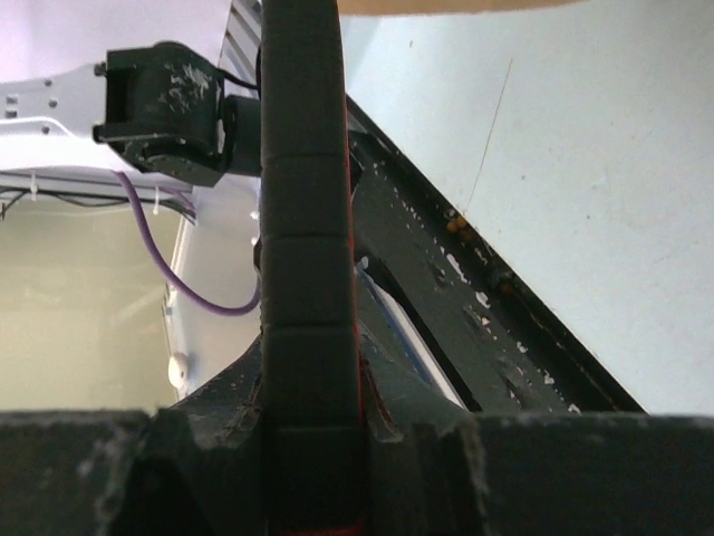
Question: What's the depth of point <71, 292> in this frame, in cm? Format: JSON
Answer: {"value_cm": 97.9}

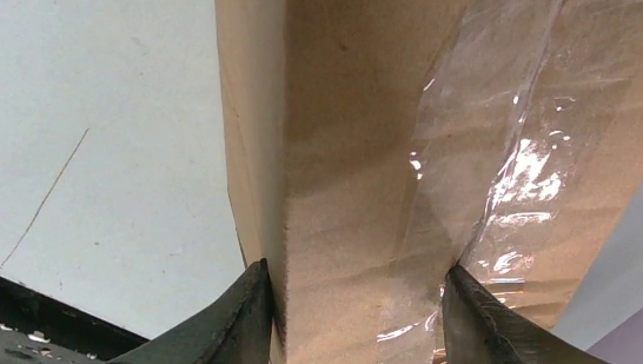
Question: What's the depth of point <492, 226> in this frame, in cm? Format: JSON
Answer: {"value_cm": 12.3}

